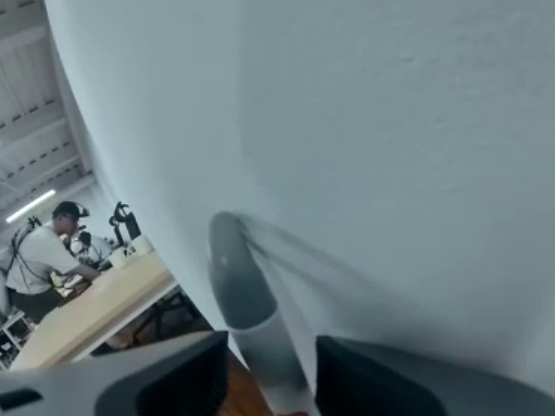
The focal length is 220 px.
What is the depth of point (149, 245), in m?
1.153
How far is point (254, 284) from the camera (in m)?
0.085
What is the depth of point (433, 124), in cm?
3.0
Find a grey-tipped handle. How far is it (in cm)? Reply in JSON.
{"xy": [243, 297], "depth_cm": 8.4}
